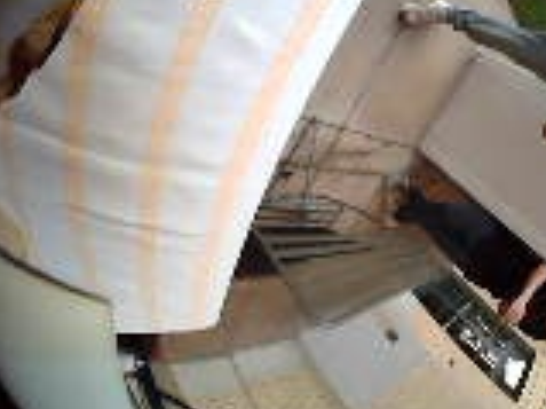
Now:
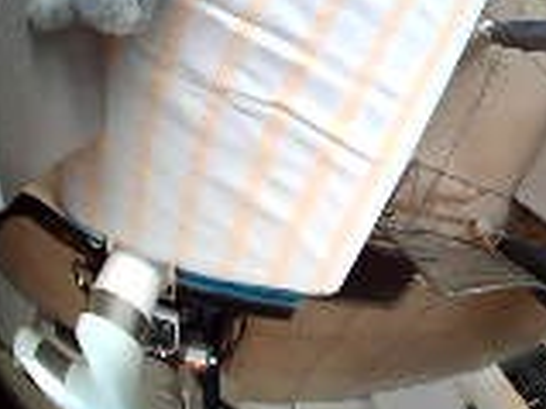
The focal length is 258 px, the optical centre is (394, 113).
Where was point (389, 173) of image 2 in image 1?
[229, 241]
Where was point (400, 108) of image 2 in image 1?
[220, 180]
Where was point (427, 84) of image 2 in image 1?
[256, 143]
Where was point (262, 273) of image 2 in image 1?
[142, 323]
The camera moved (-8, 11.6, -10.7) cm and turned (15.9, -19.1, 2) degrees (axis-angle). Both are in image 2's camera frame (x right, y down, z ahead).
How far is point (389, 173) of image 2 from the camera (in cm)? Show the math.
Match in image 1: (229, 241)
Lens distortion: too large to triangulate
Estimated depth ≈ 31.8 cm
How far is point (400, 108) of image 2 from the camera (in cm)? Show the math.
Match in image 1: (220, 180)
Lens distortion: too large to triangulate
Estimated depth ≈ 30.0 cm
